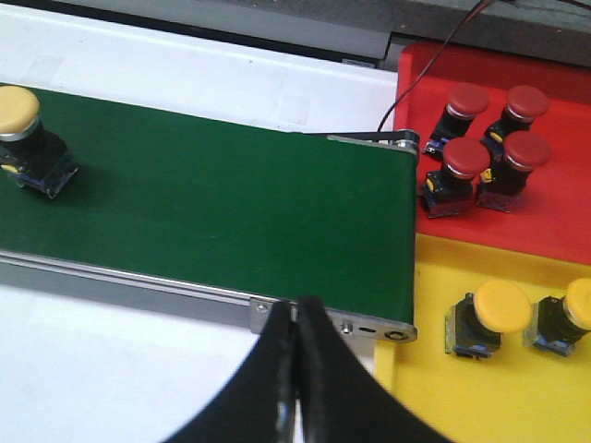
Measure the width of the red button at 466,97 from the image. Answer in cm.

3.5 centimetres.

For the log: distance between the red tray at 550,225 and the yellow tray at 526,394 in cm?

16.4 centimetres.

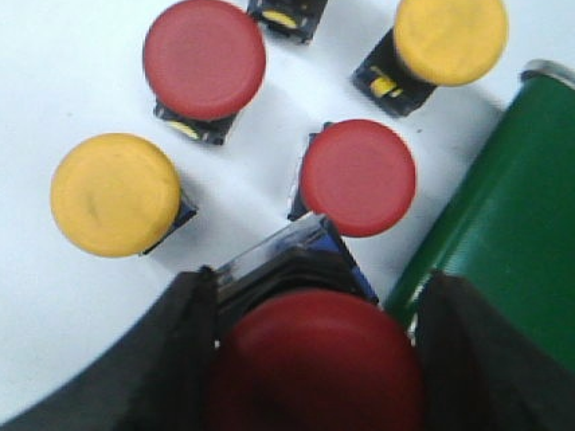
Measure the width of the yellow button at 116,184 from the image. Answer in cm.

3.8 centimetres.

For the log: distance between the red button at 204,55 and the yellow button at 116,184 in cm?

4.8 centimetres.

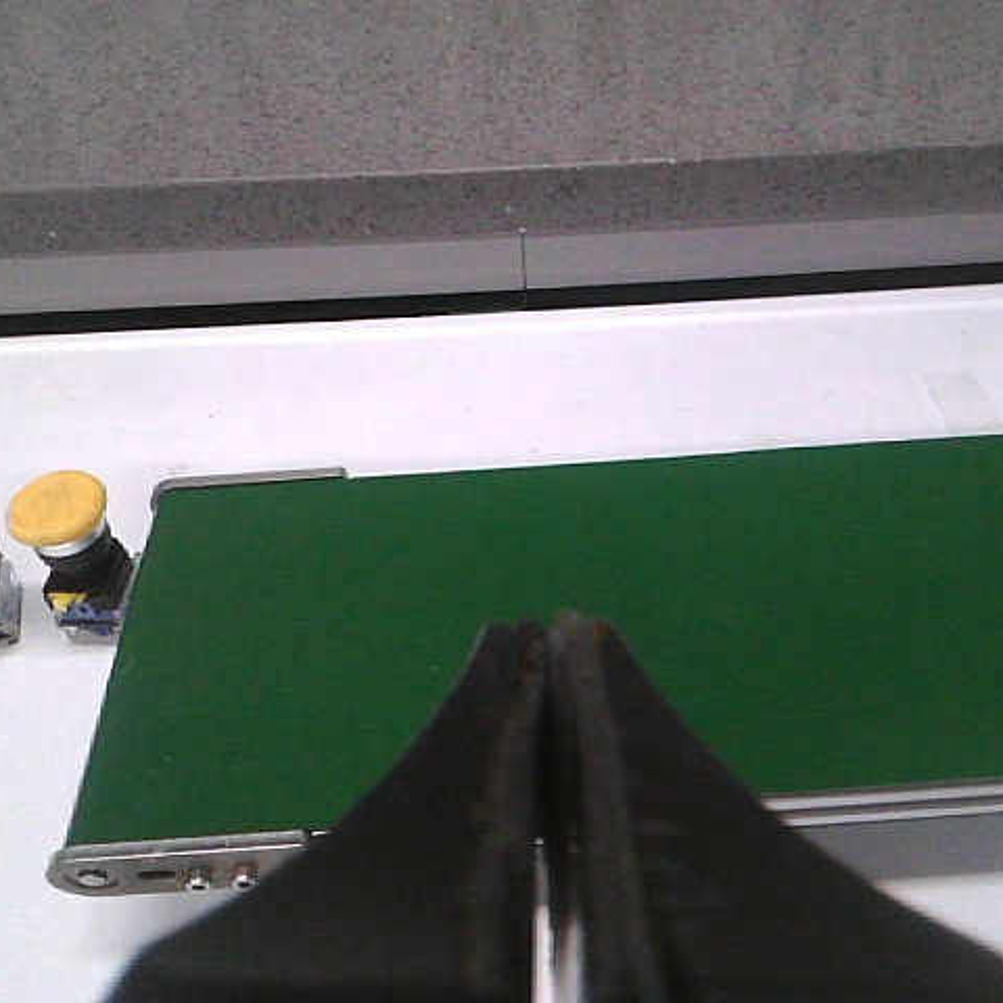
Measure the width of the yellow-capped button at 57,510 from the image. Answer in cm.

3.6 centimetres.

